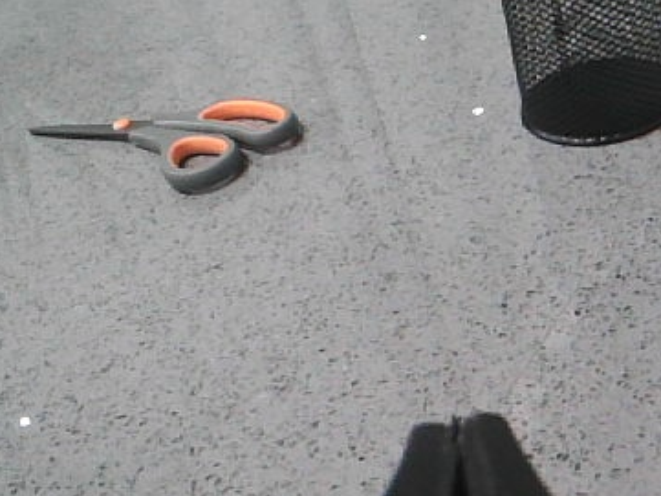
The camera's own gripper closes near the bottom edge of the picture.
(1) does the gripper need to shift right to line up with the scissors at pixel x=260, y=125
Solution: No
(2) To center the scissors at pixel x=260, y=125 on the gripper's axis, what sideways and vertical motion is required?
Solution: Move 4.3 inches to the left and 1.8 inches down.
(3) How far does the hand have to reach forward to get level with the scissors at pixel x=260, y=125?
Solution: 15.9 inches ahead.
